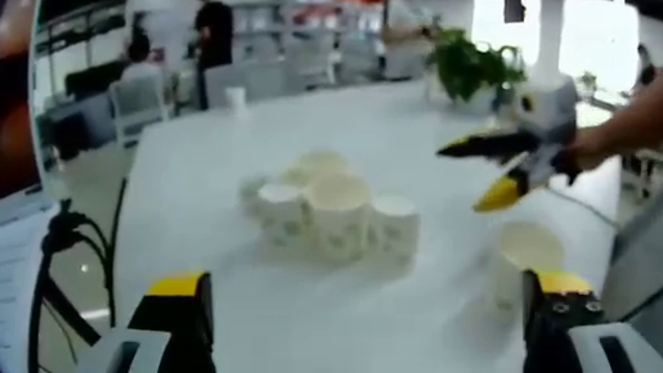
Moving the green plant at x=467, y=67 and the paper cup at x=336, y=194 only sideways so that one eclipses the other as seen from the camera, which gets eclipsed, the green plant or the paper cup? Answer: the green plant
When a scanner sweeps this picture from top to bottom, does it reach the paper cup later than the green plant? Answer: yes
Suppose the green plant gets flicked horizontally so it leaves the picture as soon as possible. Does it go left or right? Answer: right
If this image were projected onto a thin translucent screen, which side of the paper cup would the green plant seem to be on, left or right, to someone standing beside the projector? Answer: right
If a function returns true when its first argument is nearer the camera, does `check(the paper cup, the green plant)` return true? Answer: yes
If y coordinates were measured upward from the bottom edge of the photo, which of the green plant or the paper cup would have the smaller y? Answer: the paper cup
